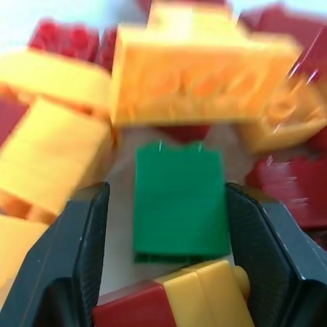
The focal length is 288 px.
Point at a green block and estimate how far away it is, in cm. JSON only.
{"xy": [181, 200], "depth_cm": 9.9}
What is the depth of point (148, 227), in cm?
9.5
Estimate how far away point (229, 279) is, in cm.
7.6
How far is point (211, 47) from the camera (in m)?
0.087
